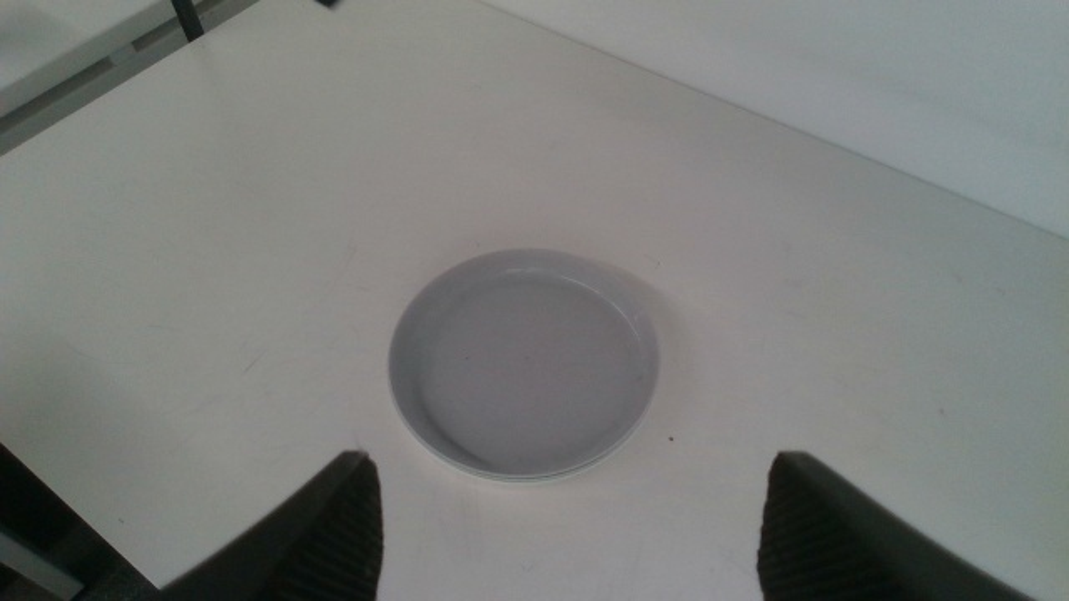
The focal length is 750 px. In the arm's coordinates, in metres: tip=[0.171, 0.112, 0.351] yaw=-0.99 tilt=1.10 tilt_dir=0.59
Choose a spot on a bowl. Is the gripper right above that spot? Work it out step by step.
Bowl: pixel (523, 359)
Spot straight below the gripper: below the image
Gap right in the image ~ -0.024 m
Gap up in the image ~ 0.277 m
Image right, in the arm's axes = (cos(yaw), sin(yaw)) = (cos(-0.99), sin(-0.99)) = (0.549, -0.836)
Image up, in the arm's axes = (-sin(yaw), cos(yaw)) = (0.836, 0.549)
Move = gap right * image right + gap up * image up = -0.024 * (0.549, -0.836) + 0.277 * (0.836, 0.549) = (0.218, 0.172) m
Goal = tip + move = (0.171, 0.112) + (0.218, 0.172) = (0.389, 0.284) m
Distance to move = sqrt(0.218**2 + 0.172**2) = 0.278 m
Lined up (within 0.02 m)? 0.278 >= 0.02, so no
